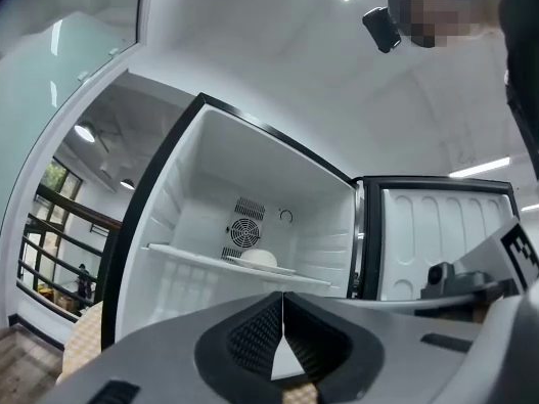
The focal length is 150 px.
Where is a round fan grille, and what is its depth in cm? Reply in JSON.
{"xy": [244, 232], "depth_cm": 42.2}
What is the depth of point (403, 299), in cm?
22.6
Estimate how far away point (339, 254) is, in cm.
33.7
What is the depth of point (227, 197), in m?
0.416
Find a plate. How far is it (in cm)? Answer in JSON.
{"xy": [246, 263], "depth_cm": 28.1}
